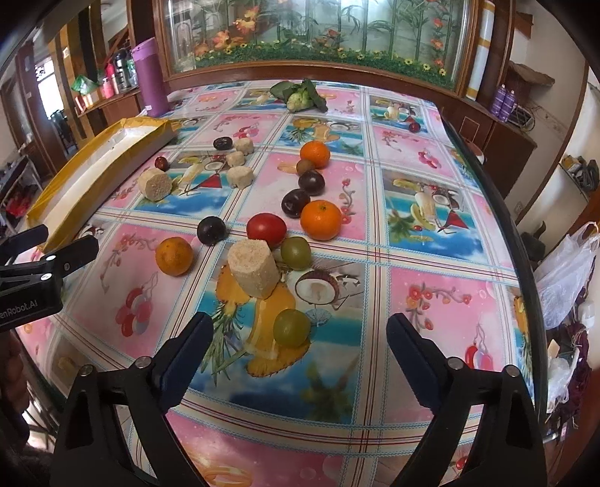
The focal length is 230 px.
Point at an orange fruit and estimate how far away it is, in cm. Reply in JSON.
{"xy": [319, 217], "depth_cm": 18.3}
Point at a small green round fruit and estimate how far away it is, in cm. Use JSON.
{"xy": [292, 325], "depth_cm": 13.6}
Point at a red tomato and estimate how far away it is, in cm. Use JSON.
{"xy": [267, 227], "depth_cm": 17.7}
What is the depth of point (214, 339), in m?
0.146
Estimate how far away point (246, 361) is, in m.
0.138
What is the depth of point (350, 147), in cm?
30.0
